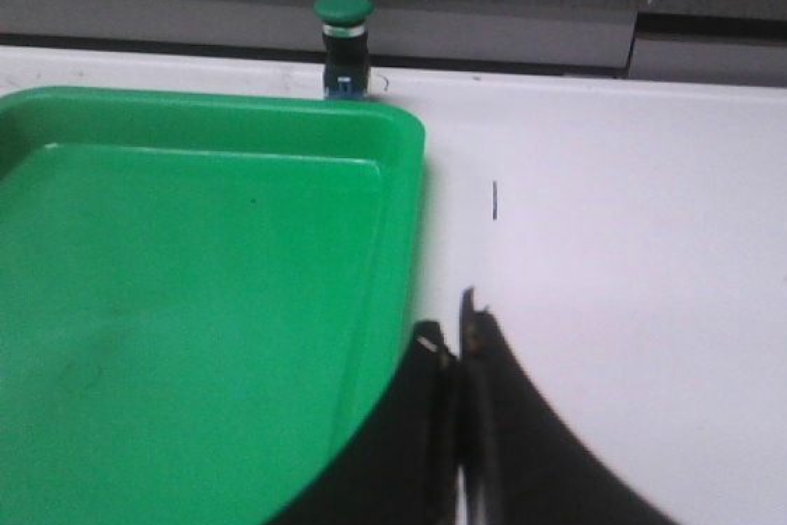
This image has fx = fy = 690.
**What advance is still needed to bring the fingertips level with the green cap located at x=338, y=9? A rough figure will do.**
34 centimeters more.

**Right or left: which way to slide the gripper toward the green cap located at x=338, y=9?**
That's left.

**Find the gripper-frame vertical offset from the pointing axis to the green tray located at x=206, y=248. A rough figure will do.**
Go 8 centimeters down.

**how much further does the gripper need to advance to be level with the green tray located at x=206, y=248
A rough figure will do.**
It's 22 centimeters.

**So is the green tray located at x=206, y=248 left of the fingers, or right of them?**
Confirmed: left.

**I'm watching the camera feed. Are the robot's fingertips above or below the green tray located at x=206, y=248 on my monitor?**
The robot's fingertips appear below the green tray located at x=206, y=248 in the 2D image.

